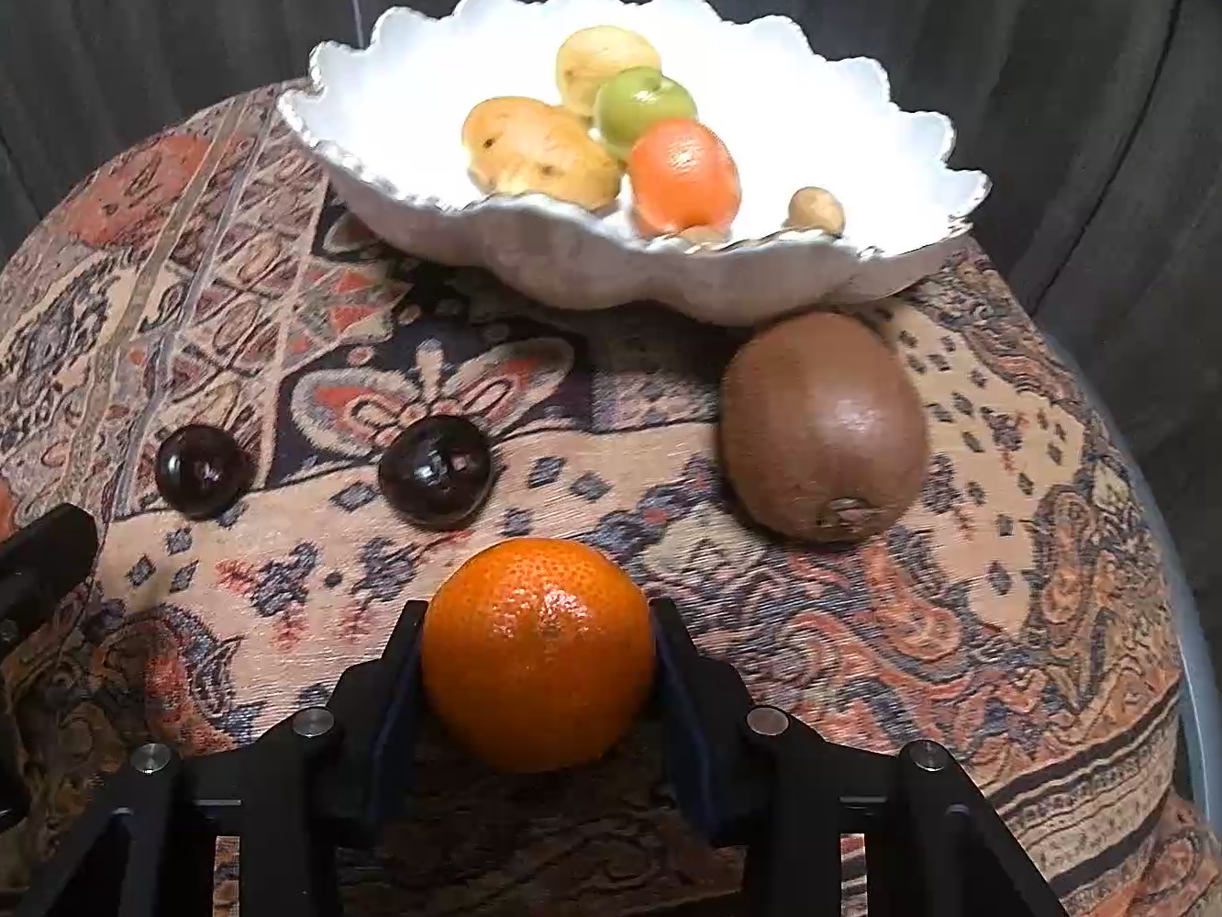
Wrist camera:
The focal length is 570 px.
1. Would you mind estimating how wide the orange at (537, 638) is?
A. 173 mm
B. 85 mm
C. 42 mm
C
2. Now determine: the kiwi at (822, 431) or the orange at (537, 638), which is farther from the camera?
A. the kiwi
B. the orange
A
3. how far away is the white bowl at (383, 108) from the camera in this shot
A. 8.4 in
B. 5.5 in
A
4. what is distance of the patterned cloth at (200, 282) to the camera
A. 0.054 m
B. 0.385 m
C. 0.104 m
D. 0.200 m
D
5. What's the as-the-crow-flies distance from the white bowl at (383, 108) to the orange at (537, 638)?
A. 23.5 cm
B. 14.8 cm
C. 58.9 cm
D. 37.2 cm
A
